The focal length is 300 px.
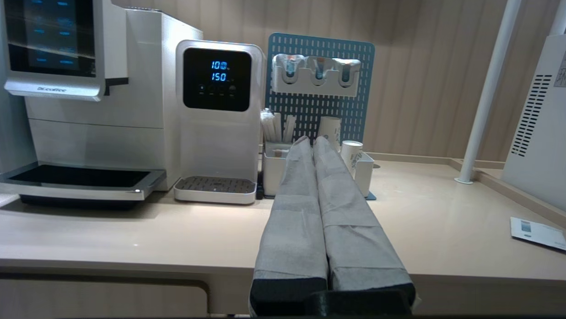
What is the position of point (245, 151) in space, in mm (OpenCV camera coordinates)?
(-92, -19, 748)

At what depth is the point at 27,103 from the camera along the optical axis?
64.8 cm

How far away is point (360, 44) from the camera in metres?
0.811

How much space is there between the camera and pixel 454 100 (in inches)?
44.08

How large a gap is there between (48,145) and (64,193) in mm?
179

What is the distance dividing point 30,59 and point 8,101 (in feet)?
0.723

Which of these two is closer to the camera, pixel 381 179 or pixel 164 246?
pixel 164 246

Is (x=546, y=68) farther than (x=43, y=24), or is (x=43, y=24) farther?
(x=546, y=68)

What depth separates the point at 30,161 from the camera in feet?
2.413

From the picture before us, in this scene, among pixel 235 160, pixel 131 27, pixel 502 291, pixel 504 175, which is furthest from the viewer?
pixel 504 175

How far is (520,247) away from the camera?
0.605 metres

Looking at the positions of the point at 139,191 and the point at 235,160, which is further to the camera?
the point at 235,160

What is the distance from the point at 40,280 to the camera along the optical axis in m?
0.469

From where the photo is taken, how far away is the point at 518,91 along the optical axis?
1.117 metres

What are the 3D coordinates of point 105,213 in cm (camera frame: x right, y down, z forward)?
(-35.8, 11.0, 60.8)

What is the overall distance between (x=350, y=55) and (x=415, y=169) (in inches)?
20.19

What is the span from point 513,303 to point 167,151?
0.753m

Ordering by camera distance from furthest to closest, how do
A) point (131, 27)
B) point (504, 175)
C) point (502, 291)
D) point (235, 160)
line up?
1. point (504, 175)
2. point (235, 160)
3. point (131, 27)
4. point (502, 291)

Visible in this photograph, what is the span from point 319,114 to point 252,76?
259 millimetres

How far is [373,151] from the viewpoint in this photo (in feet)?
3.837

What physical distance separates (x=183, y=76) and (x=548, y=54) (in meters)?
0.969

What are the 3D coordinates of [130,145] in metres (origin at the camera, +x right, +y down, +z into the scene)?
(-0.342, -0.030, 0.678)

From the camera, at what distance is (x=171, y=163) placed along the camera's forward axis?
2.358 feet
